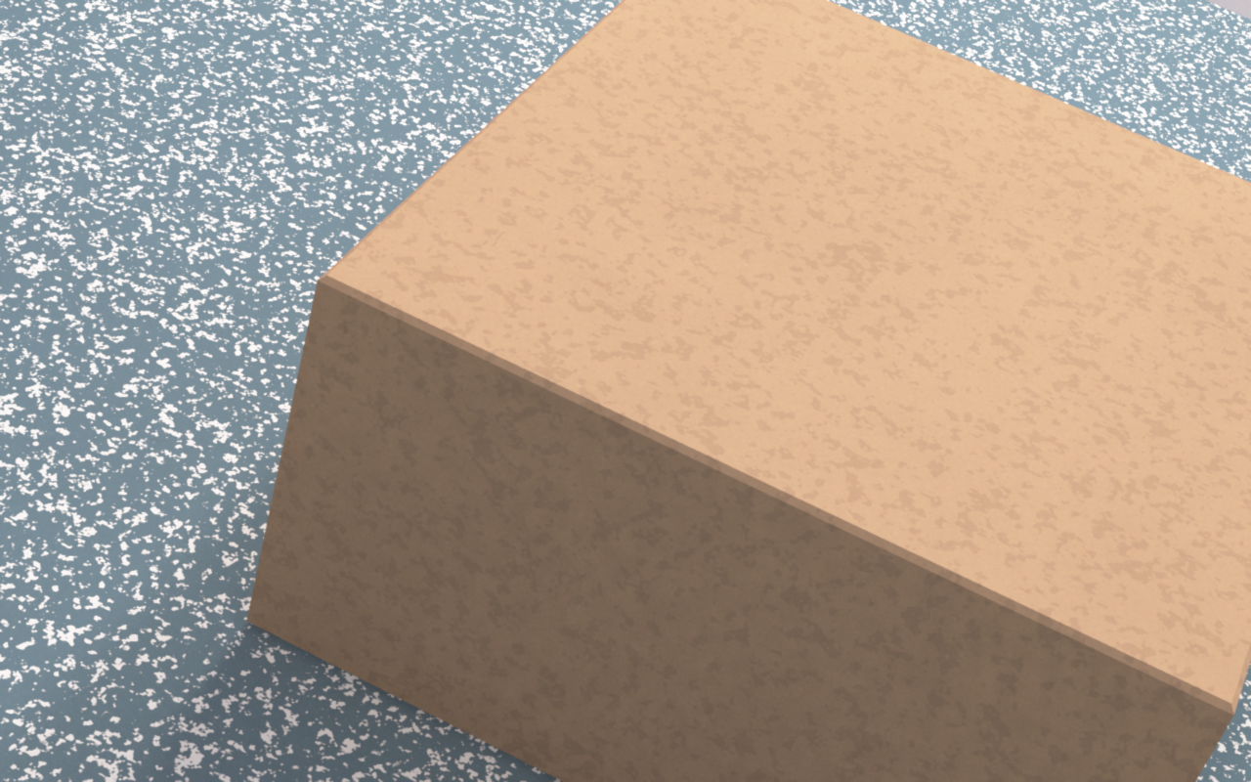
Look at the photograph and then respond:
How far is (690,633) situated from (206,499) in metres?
0.088

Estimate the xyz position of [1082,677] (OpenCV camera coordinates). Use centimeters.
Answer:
(5.4, 3.4, 28.0)

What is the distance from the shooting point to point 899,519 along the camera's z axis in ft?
0.937

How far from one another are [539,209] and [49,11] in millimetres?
166

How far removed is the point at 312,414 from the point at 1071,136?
0.137 metres

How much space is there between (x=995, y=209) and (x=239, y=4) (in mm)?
181

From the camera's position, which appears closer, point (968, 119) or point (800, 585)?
point (800, 585)

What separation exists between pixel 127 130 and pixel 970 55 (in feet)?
0.651

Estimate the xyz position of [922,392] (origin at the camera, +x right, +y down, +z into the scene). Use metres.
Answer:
(0.039, 0.000, 0.308)

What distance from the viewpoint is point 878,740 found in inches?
11.69

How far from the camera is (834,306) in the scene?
0.319 metres

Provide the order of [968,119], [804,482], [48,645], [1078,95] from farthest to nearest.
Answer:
[1078,95] → [968,119] → [48,645] → [804,482]

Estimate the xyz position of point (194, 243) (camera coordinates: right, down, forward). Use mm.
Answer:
(-73, -25, 399)

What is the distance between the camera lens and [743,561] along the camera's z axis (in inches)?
11.46

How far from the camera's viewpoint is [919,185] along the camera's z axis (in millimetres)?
350

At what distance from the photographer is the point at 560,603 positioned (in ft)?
1.006

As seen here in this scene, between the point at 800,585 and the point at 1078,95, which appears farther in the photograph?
the point at 1078,95

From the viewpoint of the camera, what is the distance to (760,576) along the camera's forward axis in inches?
11.46

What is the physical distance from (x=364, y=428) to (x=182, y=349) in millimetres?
81

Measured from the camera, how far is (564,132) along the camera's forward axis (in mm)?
336

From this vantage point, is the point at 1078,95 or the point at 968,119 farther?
the point at 1078,95

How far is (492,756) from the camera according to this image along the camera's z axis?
324mm

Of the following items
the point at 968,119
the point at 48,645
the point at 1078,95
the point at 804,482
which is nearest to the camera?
the point at 804,482
